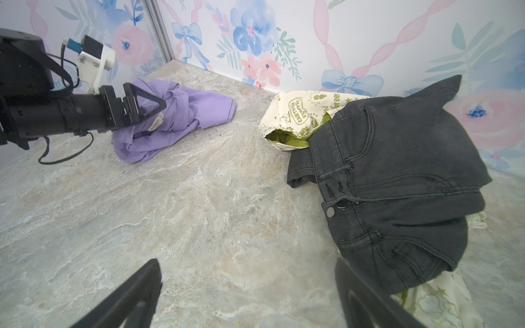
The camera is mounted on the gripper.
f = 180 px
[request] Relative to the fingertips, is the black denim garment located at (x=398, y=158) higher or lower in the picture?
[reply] higher
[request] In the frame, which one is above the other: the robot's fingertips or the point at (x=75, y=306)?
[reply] the robot's fingertips
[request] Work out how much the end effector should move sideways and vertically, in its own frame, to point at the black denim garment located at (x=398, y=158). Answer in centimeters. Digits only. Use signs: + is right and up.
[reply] (23.2, -3.4)
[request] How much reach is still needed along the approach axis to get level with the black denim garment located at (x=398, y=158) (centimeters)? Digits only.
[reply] 19.1
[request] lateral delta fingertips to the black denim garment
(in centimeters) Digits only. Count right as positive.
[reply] 23.2
